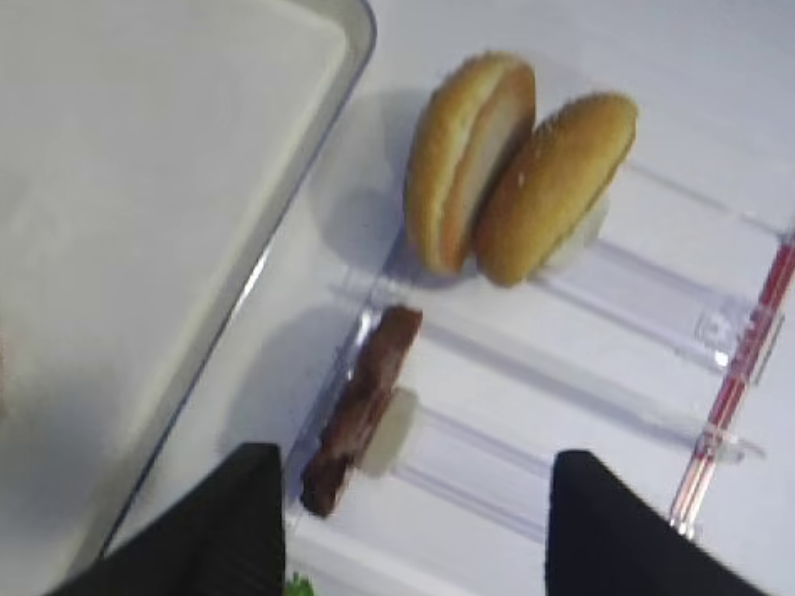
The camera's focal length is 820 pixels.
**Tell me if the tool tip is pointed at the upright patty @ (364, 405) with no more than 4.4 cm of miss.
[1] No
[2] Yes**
1

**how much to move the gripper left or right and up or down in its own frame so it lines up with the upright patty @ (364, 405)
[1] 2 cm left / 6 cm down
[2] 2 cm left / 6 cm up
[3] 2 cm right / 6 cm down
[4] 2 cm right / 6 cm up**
1

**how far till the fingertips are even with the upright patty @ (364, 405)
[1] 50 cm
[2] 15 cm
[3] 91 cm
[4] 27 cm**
2

